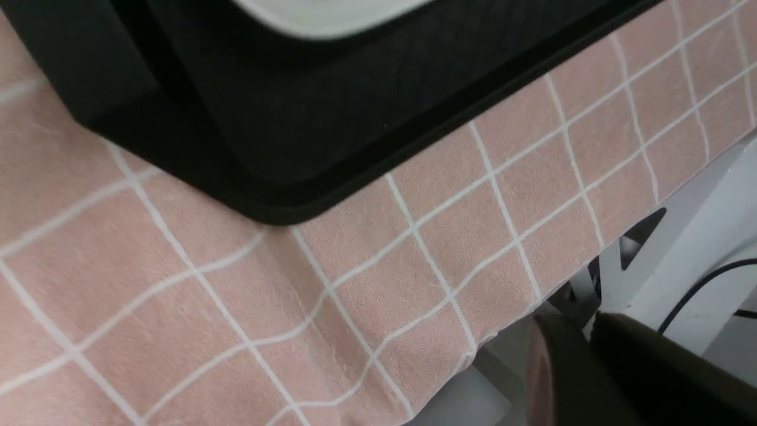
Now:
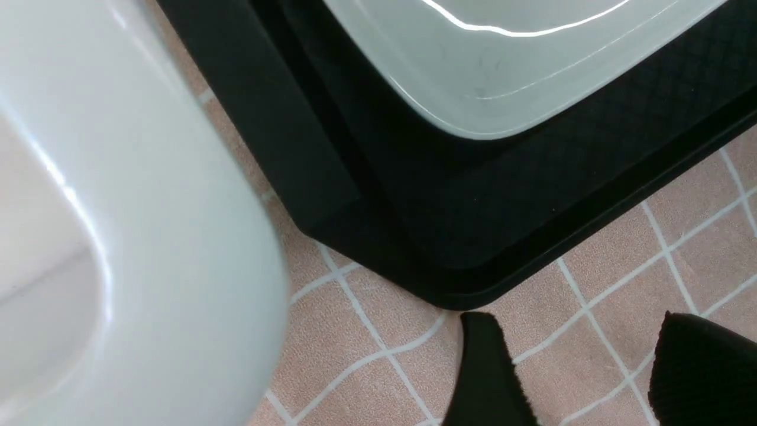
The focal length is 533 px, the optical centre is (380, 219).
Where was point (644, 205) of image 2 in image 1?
[473, 127]
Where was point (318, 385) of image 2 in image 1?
[110, 308]
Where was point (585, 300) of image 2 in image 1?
[413, 220]
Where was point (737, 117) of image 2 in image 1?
[564, 44]
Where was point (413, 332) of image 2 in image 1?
[226, 248]
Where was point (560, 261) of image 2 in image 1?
[391, 180]
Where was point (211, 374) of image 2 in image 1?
out of view
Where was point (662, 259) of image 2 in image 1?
[487, 182]
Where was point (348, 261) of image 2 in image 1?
[145, 165]
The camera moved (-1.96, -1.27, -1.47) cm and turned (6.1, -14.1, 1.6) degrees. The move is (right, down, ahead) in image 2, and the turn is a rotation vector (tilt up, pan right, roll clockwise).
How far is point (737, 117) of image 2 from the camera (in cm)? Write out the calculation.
In image 1: (564, 44)
Lens distortion: small
With the camera's turn undone = (564, 44) rotated by (-6.1, 14.1, -1.6) degrees = (714, 80)
Disparity in y = 80 - 117 = -37 px
Pixels from centre = 80 - 219 = -139 px
Depth = (focal length * move down - pixels from centre * move ahead) / disparity = (533 * (-1.27) - (-139) * (-1.47)) / (-37) = (-676.91 - 204.33) / (-37) = -881.24 / (-37) = 23.8 cm
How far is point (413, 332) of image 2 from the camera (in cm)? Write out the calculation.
In image 1: (226, 248)
Lens distortion: small
With the camera's turn undone = (226, 248) rotated by (-6.1, 14.1, -1.6) degrees = (362, 306)
Disparity in x = 362 - 413 = -51 px
Pixels from centre = 362 - 380 = -18 px
Depth = (focal length * move right - pixels from centre * move ahead) / disparity = (533 * (-1.96) - (-18) * (-1.47)) / (-51) = (-1044.68 - 26.46) / (-51) = -1071.14 / (-51) = 21.0 cm
